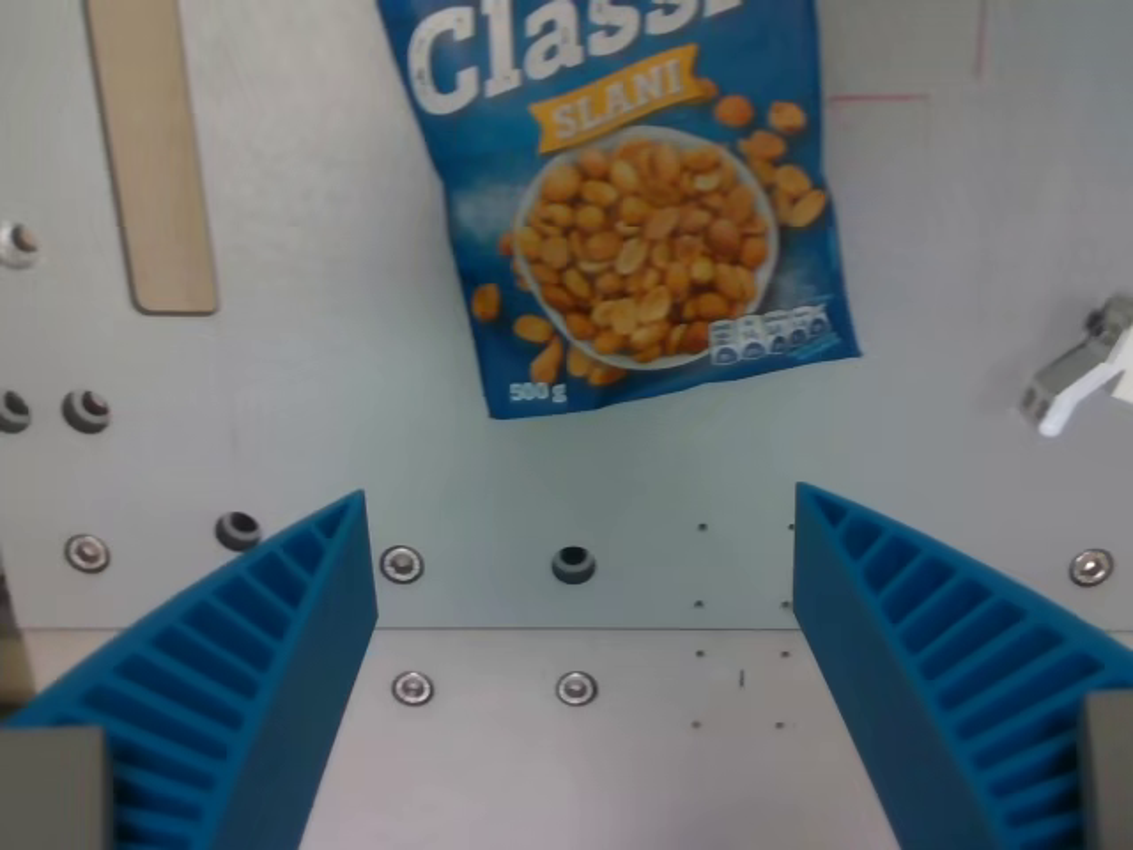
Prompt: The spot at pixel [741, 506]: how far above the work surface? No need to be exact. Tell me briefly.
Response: The spot at pixel [741, 506] is 0 centimetres above the work surface.

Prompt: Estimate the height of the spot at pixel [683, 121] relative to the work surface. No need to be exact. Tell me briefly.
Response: Relative to the work surface, the height of the spot at pixel [683, 121] is 4 centimetres.

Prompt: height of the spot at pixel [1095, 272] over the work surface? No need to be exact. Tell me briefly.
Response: The spot at pixel [1095, 272] is 0 centimetres above the work surface.

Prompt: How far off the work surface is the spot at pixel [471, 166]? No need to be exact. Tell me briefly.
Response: Measured up from the work surface, the spot at pixel [471, 166] is at 3 centimetres.

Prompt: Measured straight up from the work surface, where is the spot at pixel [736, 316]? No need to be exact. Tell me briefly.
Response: Measured up from the work surface, the spot at pixel [736, 316] is at 3 centimetres.

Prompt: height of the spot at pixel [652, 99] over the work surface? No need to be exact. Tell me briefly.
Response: The spot at pixel [652, 99] is 4 centimetres above the work surface.

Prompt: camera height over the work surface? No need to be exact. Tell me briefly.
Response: The lens's height over the work surface is 39 centimetres.

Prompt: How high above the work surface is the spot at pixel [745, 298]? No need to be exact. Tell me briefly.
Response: Measured up from the work surface, the spot at pixel [745, 298] is at 3 centimetres.

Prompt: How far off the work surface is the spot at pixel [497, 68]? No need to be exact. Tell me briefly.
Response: Relative to the work surface, the height of the spot at pixel [497, 68] is 3 centimetres.

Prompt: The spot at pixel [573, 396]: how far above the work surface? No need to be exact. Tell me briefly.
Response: The spot at pixel [573, 396] is 2 centimetres above the work surface.

